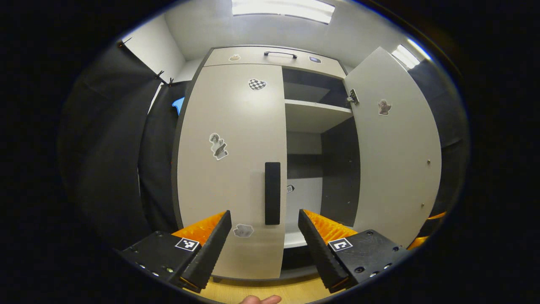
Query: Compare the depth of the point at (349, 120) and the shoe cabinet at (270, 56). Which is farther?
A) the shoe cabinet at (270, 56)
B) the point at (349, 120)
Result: B
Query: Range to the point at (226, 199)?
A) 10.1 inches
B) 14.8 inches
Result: A
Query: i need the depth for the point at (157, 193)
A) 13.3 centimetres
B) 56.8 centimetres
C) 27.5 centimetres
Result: B
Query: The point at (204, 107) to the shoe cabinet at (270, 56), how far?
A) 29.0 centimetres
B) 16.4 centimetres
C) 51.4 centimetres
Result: A
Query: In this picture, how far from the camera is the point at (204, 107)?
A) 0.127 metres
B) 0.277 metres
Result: B
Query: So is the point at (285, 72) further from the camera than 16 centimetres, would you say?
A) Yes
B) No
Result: A
